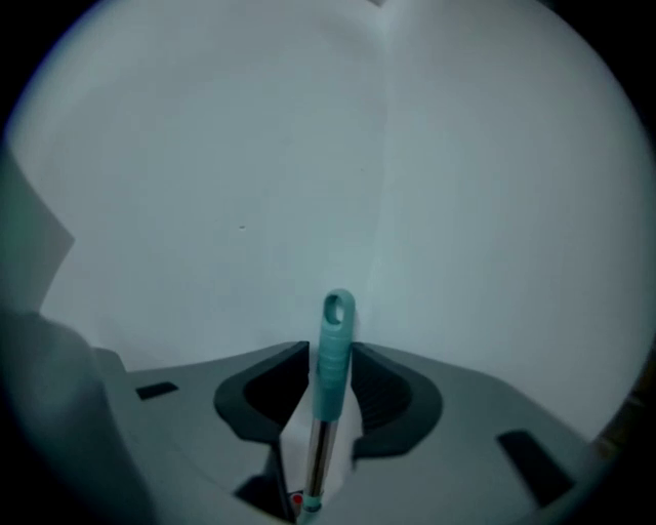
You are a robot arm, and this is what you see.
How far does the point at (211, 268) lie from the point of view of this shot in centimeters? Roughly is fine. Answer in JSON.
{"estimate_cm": 9}
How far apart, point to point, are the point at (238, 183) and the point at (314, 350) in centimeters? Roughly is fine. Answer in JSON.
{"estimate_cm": 12}
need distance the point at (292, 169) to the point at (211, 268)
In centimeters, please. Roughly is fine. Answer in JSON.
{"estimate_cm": 8}
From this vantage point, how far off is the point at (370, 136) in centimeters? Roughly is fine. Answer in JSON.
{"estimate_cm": 9}
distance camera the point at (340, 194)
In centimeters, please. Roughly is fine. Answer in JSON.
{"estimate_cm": 9}
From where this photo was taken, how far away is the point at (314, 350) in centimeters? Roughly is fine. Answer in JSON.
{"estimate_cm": 10}
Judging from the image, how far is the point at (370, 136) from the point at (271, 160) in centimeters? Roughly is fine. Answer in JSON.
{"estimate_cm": 7}
